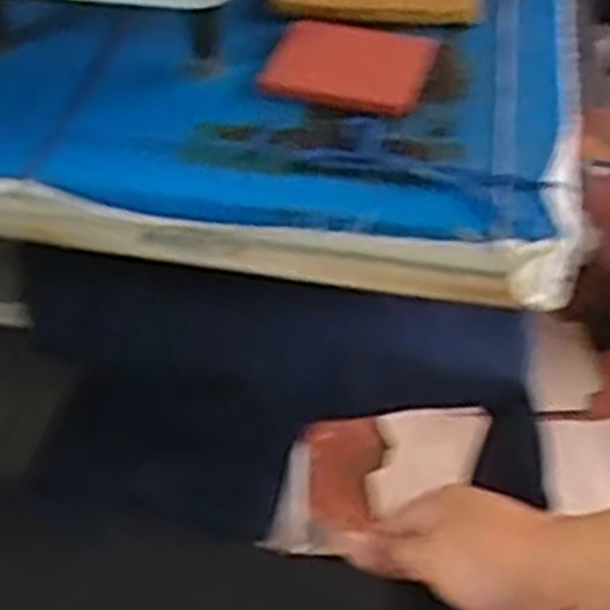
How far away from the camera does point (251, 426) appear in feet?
2.257

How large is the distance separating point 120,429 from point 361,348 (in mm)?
180

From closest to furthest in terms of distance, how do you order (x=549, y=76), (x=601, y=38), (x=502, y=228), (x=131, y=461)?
(x=502, y=228)
(x=549, y=76)
(x=131, y=461)
(x=601, y=38)

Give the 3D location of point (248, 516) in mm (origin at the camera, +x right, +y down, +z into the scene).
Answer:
(-38, 137, 657)

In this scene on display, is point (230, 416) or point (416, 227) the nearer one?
point (416, 227)

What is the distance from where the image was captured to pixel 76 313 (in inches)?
26.80

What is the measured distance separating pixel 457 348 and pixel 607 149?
2.030 meters

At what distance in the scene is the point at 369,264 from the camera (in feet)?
1.807

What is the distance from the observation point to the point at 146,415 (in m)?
0.691

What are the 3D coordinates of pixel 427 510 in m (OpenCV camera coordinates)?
(0.067, 0.112, 0.565)

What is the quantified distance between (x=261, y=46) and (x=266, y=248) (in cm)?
18.4

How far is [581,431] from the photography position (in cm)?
172.0

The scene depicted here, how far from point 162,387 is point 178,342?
0.036 metres

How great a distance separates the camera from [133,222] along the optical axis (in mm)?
556

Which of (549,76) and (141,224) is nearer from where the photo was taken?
(141,224)

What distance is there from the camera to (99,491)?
656 mm

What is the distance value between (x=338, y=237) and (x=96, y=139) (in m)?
0.171

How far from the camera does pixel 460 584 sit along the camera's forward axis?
1.737 feet

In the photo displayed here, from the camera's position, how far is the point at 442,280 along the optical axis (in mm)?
551

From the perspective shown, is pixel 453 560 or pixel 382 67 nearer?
pixel 453 560

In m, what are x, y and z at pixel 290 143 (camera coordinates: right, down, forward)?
(-0.009, -0.097, 0.573)

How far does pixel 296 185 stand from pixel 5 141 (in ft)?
0.629

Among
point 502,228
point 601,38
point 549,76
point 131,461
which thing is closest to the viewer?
point 502,228
